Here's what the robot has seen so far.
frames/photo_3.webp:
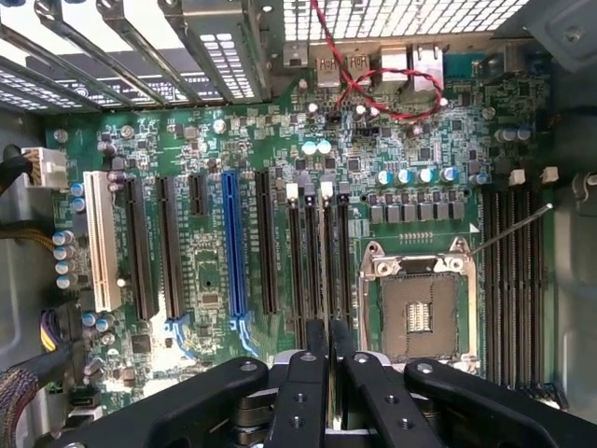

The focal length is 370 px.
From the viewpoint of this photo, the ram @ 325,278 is 23.7 centimeters away.
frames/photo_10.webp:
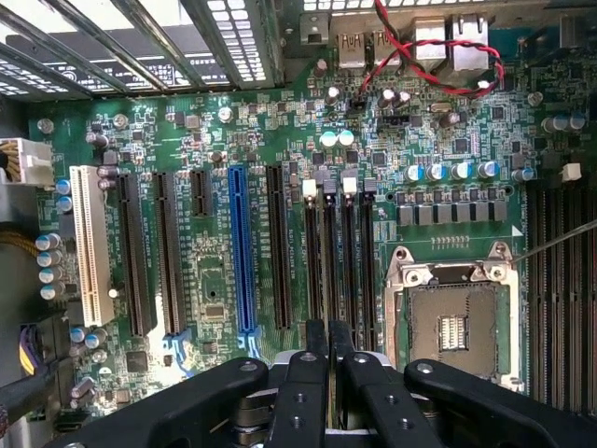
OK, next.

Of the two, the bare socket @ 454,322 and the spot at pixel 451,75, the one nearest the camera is the spot at pixel 451,75.
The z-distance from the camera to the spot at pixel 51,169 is 20.3 centimeters.
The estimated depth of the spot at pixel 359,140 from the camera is 20.4 centimeters.
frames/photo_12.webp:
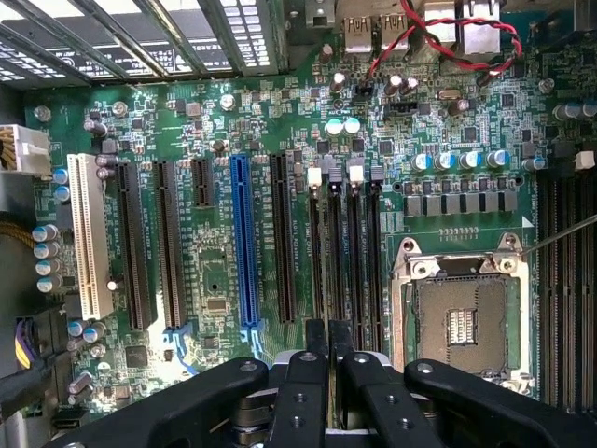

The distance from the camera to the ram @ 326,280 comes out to 20.2 centimeters.
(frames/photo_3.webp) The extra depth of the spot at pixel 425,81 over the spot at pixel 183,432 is 12.1 centimeters.
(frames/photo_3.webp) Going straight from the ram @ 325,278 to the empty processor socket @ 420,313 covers 6.7 centimeters.
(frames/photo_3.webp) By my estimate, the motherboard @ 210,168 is 23.5 centimeters from the camera.
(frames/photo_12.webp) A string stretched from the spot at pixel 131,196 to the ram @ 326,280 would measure 11.4 centimeters.
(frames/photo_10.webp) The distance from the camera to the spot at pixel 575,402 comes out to 21.3 centimeters.
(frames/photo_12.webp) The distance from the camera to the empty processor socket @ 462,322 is 20.4 centimeters.
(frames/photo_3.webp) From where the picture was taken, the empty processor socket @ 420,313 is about 24.1 centimeters away.
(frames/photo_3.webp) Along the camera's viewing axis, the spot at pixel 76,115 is 23.2 centimeters out.
